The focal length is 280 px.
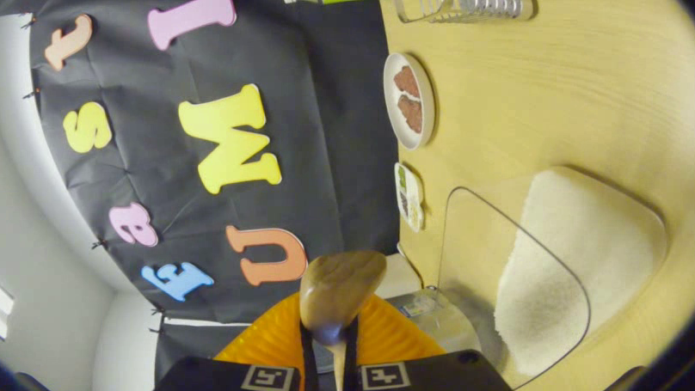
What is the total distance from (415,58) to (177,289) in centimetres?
139.4

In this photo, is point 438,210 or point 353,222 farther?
point 353,222

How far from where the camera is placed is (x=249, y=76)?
27.51 inches

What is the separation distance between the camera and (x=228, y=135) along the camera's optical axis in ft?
2.62

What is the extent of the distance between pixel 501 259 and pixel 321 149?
0.64 meters

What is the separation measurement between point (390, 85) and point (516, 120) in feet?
1.24

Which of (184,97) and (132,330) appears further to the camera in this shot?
(132,330)

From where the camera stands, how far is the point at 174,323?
1135 mm

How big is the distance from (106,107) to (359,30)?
0.92 m

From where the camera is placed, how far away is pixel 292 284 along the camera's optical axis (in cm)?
106.8

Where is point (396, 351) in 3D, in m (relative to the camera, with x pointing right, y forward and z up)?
(0.019, 0.082, -0.062)

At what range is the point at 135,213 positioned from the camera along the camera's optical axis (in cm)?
86.8

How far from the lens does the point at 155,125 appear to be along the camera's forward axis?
28.81 inches

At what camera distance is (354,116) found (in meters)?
0.80

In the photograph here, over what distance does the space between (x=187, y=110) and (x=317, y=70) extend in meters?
0.44

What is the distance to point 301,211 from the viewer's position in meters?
0.94

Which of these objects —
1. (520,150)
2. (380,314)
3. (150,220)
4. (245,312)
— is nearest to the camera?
(380,314)

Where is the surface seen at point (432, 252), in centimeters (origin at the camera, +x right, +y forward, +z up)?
(22.5, 69.1, -17.1)

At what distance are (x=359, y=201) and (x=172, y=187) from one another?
0.68 meters

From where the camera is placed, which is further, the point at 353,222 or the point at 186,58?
the point at 353,222

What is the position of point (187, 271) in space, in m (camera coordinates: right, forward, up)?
(-0.700, 1.032, -0.398)

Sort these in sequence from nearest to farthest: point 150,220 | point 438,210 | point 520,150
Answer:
point 520,150, point 438,210, point 150,220

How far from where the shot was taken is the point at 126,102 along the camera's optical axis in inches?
25.99
